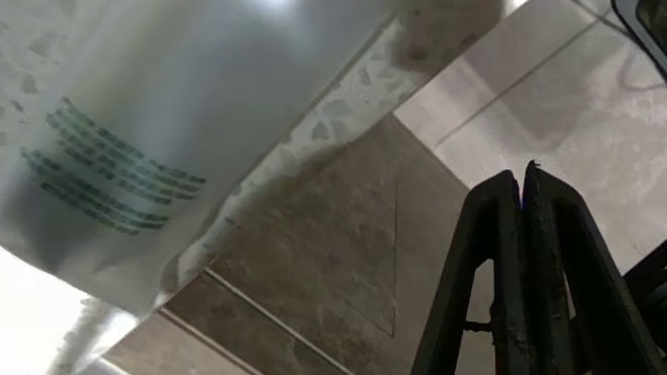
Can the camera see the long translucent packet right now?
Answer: yes
